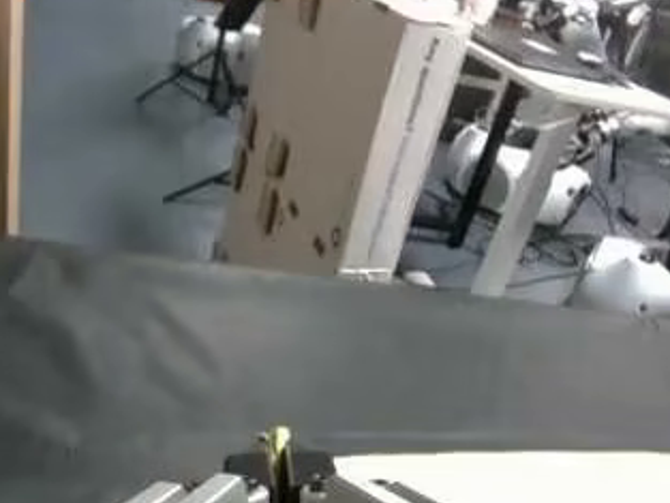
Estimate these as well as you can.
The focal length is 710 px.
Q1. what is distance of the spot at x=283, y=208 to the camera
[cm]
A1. That's 149.1 cm.

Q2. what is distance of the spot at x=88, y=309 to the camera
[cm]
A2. That's 38.9 cm.

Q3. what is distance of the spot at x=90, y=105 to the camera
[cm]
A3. That's 290.3 cm.

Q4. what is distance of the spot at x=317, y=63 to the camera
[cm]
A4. That's 134.1 cm.

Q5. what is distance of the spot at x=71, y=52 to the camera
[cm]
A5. That's 345.9 cm.

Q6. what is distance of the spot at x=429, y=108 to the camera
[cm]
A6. That's 113.9 cm.

